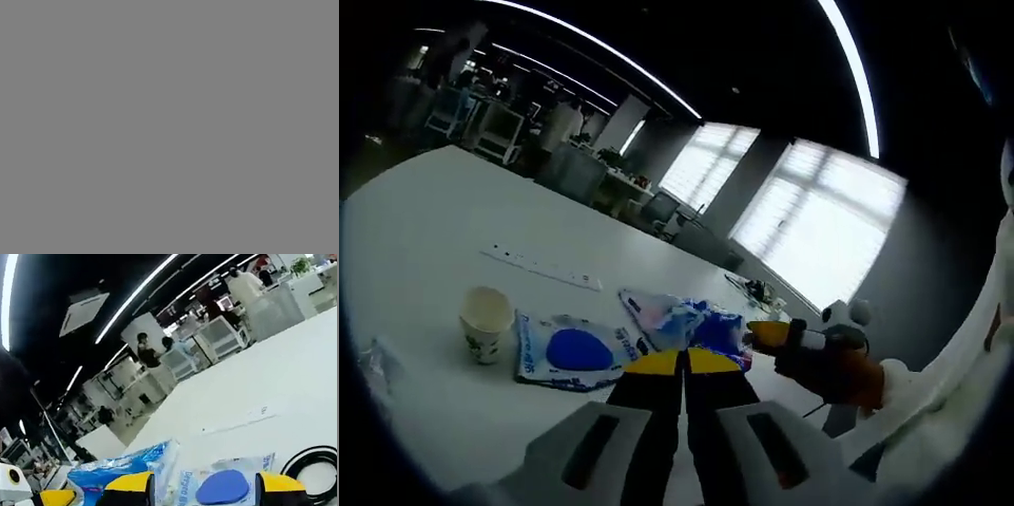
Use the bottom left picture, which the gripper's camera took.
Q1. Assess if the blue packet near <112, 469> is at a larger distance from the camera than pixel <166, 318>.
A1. no

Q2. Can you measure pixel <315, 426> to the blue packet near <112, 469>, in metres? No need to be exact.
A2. 0.34 metres

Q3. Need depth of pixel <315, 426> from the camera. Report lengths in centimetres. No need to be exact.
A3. 27 centimetres

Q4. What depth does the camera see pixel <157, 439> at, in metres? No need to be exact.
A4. 0.75 metres

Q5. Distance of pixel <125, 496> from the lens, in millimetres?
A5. 73 millimetres

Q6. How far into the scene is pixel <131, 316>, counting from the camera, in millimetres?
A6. 5163 millimetres

